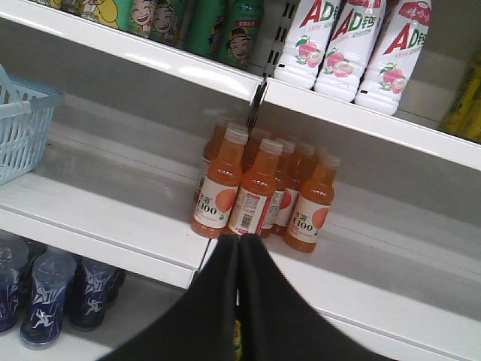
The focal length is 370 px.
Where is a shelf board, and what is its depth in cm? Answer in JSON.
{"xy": [199, 71], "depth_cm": 47.6}
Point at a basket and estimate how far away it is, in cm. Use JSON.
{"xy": [27, 101], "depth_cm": 56.1}
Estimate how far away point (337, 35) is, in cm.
54.3
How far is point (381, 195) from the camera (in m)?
0.855
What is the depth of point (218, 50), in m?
0.759
